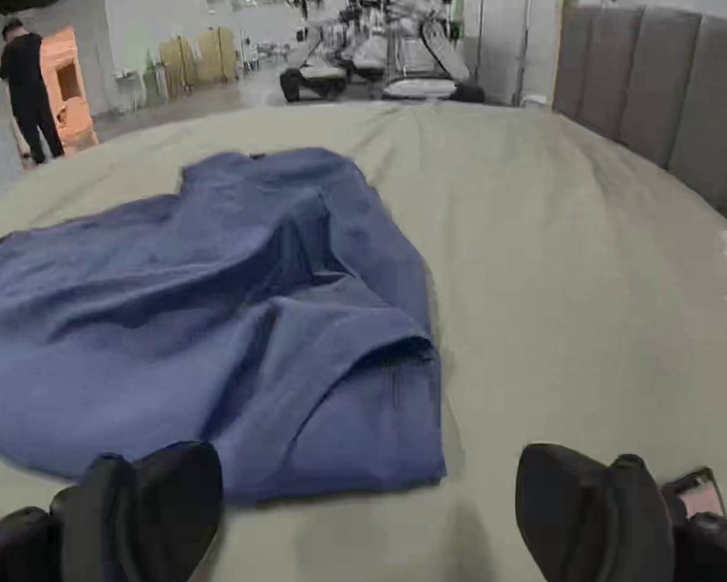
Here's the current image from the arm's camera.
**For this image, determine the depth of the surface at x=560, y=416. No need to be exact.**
15 cm

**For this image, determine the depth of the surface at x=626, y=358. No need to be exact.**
17 cm

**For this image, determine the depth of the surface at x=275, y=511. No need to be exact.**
12 cm

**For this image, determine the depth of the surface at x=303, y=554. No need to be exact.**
10 cm

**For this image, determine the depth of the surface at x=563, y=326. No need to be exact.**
19 cm

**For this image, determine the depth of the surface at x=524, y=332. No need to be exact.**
19 cm

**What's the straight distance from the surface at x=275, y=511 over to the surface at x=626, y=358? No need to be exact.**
21 cm

